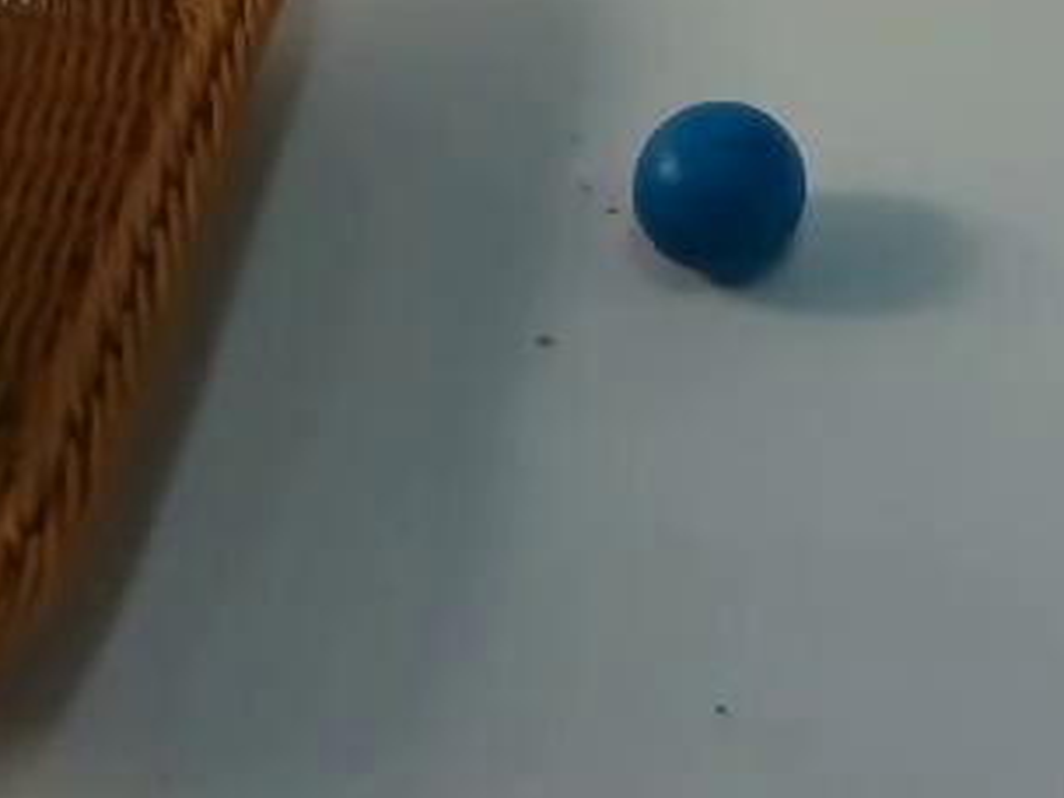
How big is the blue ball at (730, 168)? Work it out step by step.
Real size ≈ 4.2 cm
Opposite edges: (682, 265), (761, 108)
Apparent size = sqrt((761 - 682)^2 + (265 - 108)^2) = 176 px
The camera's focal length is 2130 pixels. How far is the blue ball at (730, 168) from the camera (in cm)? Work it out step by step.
Depth = focal length * real size / apparent size = 2130 * 4.2 / 176 = 50.8 cm
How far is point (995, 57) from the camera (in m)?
0.574
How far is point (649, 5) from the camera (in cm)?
59.7
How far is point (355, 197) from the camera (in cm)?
55.2
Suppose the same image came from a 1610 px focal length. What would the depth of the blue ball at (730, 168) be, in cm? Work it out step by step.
Depth = focal length * real size / apparent size = 1610 * 4.2 / 176 = 38.4 cm
